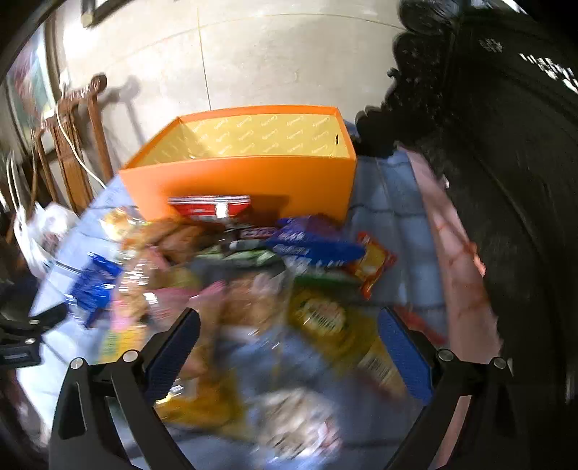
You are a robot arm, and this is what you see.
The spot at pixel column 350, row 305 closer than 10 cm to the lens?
no

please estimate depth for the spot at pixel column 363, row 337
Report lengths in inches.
8.4 in

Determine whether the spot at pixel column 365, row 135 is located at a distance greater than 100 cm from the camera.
no

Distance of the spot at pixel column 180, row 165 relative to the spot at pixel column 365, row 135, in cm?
40.0 cm

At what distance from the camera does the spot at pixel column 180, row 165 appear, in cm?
25.0 cm

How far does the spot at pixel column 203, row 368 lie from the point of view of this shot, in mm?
185 mm

